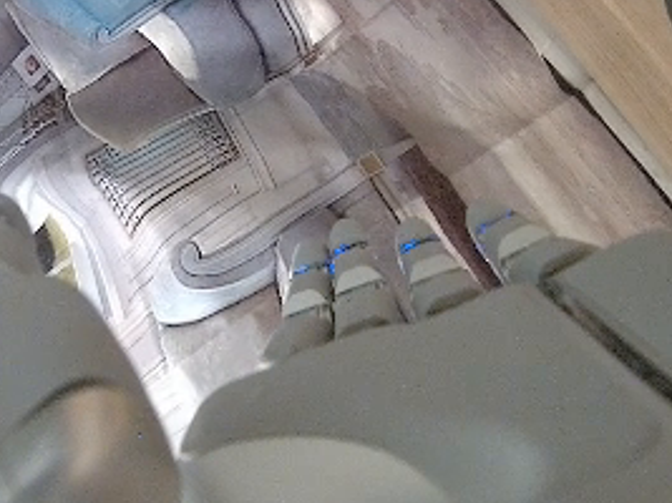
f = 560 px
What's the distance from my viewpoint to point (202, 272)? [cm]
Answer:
64.2 cm
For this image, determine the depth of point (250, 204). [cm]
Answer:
65.0 cm
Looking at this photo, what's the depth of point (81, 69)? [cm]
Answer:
78.9 cm
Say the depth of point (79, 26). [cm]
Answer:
75.7 cm
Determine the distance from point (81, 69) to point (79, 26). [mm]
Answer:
60 mm
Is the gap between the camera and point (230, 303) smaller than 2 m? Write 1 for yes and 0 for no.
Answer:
1
